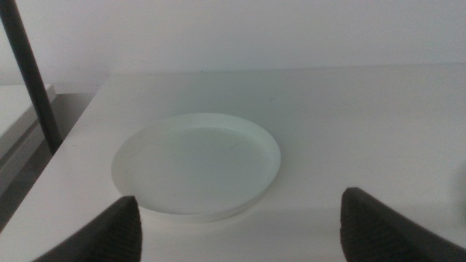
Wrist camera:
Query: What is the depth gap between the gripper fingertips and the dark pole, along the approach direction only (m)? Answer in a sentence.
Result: Moving straight along its axis, the tool tip reaches the level of the dark pole after 0.308 m.
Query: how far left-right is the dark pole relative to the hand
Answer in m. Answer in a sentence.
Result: The lateral offset of the dark pole from the gripper fingertips is 0.260 m left.
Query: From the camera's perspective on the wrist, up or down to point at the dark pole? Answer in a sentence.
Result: Going by the hand-eye camera, the hand must shift toward the dark pole up.
